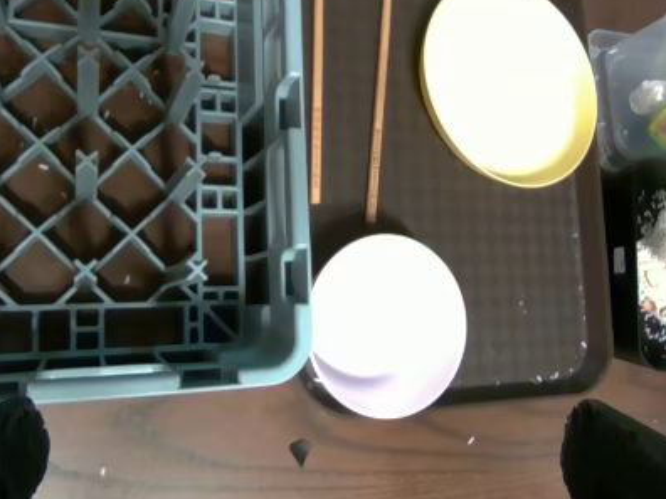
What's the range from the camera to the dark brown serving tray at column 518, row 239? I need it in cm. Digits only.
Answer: 46.5
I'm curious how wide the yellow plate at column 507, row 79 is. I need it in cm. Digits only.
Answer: 18.3
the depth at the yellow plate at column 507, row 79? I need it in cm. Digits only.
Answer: 47.8
